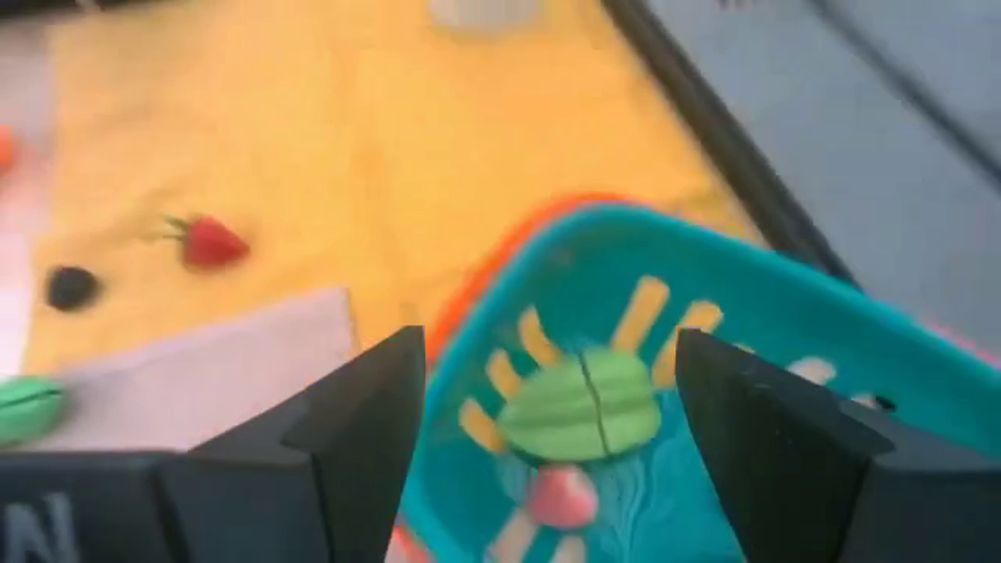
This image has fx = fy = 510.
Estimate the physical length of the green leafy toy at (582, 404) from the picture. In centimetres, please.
7.8 centimetres
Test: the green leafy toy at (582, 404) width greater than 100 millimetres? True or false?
false
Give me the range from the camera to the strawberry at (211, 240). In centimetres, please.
30.9 centimetres
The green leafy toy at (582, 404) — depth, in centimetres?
24.3 centimetres
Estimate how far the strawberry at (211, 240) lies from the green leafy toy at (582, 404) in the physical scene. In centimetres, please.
24.0 centimetres
